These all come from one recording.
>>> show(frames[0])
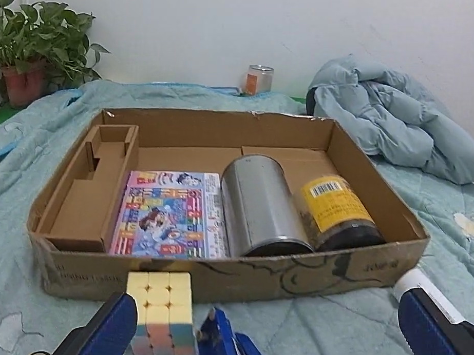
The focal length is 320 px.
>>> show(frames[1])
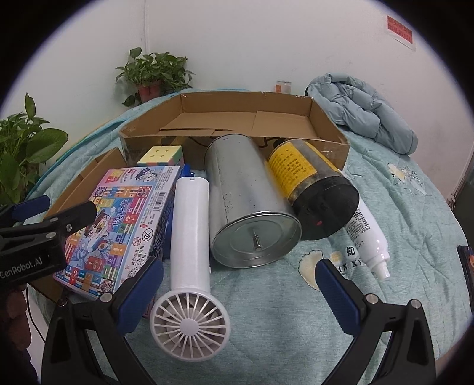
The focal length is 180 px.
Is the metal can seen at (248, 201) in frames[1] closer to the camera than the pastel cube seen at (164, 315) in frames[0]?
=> Yep
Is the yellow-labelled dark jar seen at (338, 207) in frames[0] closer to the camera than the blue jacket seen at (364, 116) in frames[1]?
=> Yep
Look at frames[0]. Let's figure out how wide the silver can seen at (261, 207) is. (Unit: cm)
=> ~9.0 cm
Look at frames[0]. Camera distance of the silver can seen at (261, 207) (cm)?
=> ~36.3 cm
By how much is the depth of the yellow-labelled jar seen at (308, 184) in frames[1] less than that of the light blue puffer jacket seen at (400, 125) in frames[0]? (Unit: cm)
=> 53.9 cm
